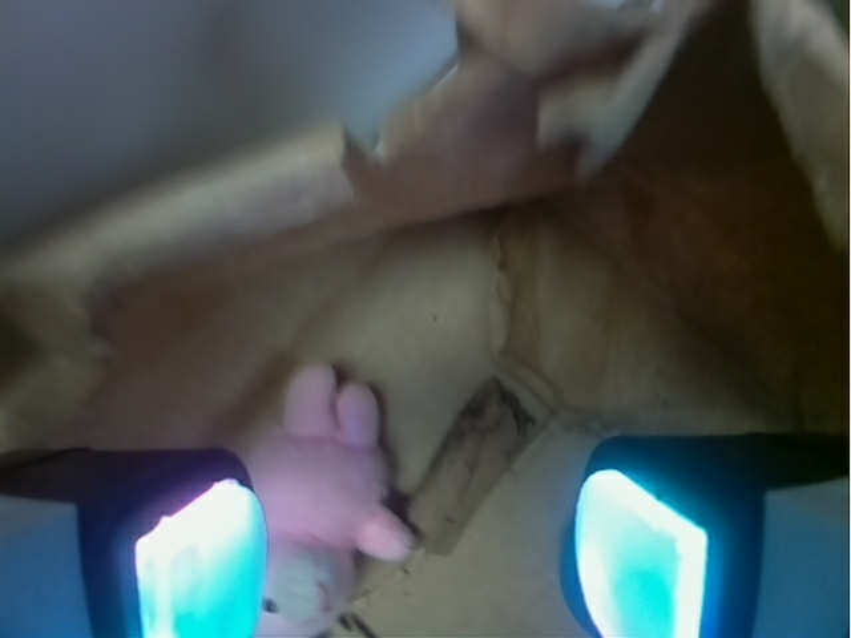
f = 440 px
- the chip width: 2 cm
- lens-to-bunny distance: 12 cm
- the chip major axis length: 5 cm
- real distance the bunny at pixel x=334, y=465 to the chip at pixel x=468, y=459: 4 cm
